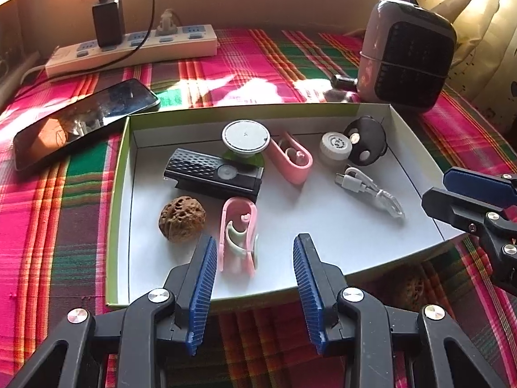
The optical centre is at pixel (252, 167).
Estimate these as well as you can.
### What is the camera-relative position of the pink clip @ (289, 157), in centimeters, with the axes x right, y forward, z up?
(2.8, 21.8, 1.2)

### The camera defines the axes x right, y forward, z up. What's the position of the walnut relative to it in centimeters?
(-4.1, 15.5, -2.7)

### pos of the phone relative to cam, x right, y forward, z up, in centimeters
(-16.3, 23.0, 4.9)

